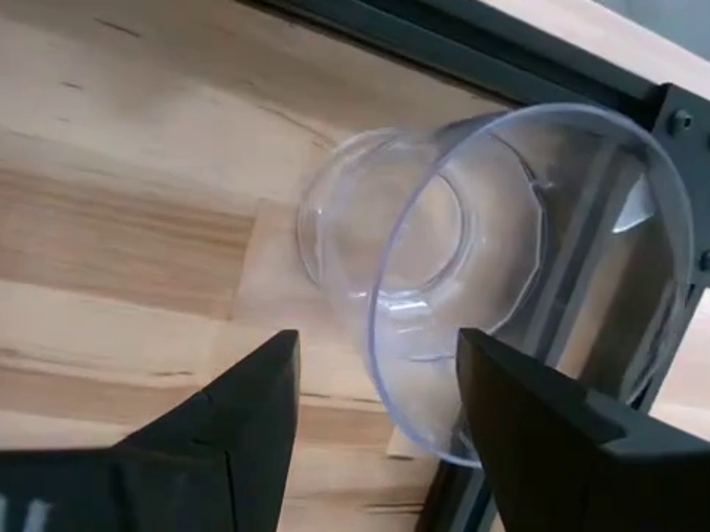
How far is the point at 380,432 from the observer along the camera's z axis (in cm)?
19.6

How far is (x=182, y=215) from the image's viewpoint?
152 mm

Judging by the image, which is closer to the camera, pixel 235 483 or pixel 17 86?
pixel 235 483

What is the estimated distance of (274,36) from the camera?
0.481ft

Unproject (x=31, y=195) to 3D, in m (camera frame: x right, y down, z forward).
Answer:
(-0.096, -0.021, 0.138)

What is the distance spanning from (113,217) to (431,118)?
11.1 cm

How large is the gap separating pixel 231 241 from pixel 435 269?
0.076 metres

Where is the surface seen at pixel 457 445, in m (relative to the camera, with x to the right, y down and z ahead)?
(0.040, 0.070, 0.187)

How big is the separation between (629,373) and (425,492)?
0.101 metres

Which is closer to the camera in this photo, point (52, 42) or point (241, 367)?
point (241, 367)

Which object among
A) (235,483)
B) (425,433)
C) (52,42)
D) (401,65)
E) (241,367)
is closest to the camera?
(235,483)

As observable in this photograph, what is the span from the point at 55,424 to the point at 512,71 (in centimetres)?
19.5

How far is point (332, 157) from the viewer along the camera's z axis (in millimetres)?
162

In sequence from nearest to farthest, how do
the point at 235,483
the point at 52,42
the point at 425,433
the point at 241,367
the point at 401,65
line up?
the point at 235,483, the point at 241,367, the point at 52,42, the point at 401,65, the point at 425,433

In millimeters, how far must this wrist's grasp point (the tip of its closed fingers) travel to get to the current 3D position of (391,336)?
73

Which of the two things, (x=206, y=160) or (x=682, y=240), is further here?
(x=682, y=240)

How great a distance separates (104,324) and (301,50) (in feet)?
0.356

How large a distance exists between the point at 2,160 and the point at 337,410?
140mm

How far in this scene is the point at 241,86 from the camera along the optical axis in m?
0.148

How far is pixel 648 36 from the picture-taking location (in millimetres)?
179

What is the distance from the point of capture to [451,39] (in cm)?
15.5

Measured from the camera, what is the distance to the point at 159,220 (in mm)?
151

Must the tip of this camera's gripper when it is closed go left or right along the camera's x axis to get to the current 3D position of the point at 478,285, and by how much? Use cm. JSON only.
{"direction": "right", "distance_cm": 4.0}

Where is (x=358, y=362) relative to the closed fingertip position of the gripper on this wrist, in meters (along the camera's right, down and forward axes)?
(-0.006, 0.018, 0.075)

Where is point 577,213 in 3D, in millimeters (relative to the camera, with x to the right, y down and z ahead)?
(83, -20, 181)

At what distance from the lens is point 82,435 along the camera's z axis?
16.0 centimetres

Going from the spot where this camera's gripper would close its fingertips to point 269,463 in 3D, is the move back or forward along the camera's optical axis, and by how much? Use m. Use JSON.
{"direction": "back", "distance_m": 0.033}
